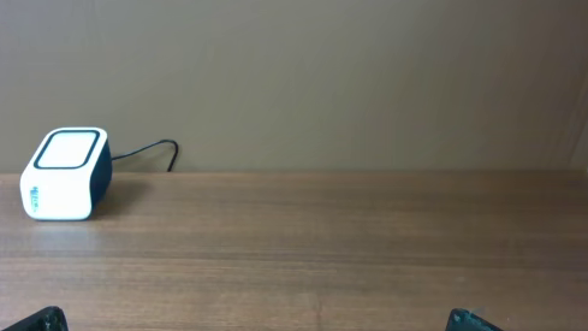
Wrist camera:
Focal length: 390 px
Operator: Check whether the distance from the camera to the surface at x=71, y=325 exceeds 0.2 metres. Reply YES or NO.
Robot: YES
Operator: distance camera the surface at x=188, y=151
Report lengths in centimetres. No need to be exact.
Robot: about 63 centimetres
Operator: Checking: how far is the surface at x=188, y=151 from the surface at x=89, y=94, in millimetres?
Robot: about 173 millimetres
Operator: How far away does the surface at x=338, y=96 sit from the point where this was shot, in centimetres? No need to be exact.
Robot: about 61 centimetres
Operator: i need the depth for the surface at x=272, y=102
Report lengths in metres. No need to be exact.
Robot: about 0.61 metres
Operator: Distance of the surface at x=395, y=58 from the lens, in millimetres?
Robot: about 600 millimetres
